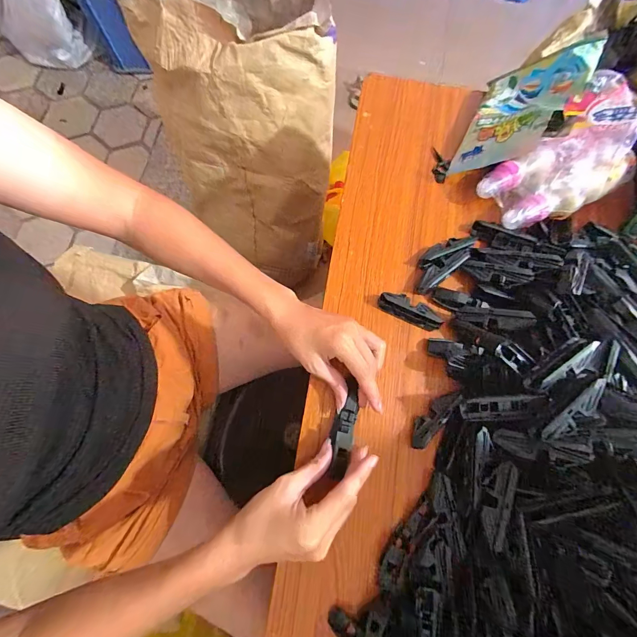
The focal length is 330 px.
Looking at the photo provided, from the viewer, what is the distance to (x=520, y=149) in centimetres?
36.4

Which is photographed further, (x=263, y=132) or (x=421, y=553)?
(x=263, y=132)

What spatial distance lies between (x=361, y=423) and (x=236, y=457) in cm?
46.0

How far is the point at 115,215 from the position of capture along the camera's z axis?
0.313 meters

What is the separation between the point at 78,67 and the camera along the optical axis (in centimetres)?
130.0

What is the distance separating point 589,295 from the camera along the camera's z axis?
1.105 feet

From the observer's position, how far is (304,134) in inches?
24.57

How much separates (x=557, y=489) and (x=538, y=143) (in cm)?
34.3

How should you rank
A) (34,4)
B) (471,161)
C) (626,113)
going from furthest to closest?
(34,4) → (471,161) → (626,113)

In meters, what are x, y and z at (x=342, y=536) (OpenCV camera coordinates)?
(0.024, 0.213, 0.327)

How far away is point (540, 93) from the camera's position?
38.2 cm

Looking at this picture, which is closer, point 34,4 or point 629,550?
point 629,550

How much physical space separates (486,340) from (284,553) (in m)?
0.267

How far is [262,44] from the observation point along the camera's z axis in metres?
0.522

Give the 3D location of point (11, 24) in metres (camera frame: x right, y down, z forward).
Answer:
(-1.135, -1.087, 1.243)

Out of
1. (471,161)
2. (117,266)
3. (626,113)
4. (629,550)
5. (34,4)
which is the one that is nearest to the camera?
(629,550)

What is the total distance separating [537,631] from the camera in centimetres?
25.5

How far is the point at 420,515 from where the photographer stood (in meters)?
0.317

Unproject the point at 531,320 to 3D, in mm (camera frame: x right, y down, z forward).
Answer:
(209, 2, 324)

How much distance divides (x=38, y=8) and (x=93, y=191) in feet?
4.631

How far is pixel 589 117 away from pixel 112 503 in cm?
65.8

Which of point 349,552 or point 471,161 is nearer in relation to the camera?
point 349,552

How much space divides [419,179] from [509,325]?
21.2 centimetres
